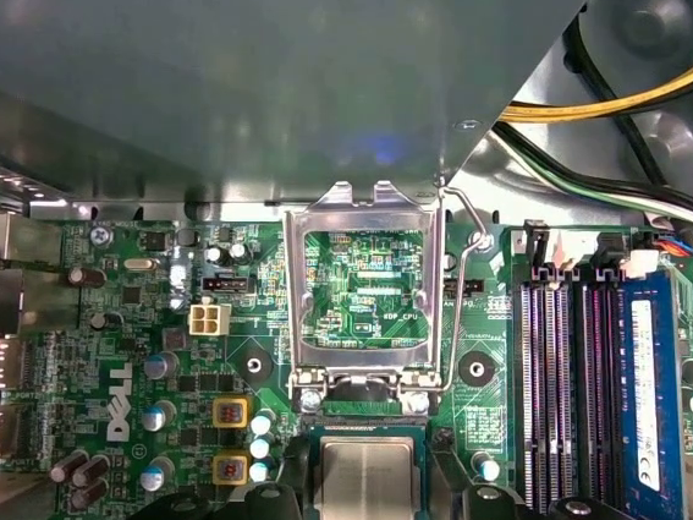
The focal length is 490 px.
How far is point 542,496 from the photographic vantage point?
155 millimetres

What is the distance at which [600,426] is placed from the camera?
155 mm

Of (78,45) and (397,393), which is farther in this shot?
(397,393)

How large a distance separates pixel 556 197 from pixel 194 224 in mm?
130

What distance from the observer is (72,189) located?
0.162 m

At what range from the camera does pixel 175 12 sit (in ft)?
0.214

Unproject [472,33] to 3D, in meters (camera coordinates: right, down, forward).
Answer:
(0.018, -0.032, 0.070)

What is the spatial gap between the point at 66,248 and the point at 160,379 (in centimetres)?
5.8

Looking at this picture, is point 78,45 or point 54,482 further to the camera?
point 54,482

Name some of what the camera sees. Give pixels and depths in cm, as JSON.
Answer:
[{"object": "cpu", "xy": [364, 487], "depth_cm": 15.2}, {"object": "green board", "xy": [131, 335], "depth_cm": 16.5}]

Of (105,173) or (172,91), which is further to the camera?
(105,173)

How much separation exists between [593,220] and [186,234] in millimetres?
144

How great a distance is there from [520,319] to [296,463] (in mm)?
86

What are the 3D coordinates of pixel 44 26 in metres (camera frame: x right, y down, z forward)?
(-0.043, -0.034, 0.068)

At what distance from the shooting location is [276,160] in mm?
130

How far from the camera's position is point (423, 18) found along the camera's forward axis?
0.066 meters

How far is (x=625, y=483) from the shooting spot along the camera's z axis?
0.150 meters

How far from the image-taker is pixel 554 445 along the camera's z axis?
0.155 metres
